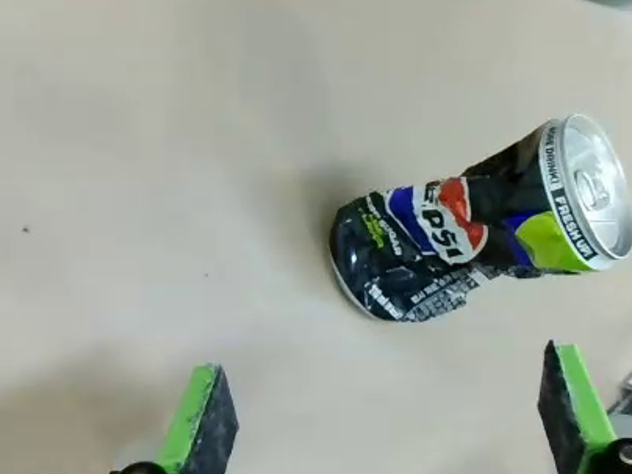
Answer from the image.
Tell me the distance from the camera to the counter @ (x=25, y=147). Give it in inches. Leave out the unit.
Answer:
7.9
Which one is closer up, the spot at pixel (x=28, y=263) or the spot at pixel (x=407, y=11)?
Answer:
spot at pixel (x=28, y=263)
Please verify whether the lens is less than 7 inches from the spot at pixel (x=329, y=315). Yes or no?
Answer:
No
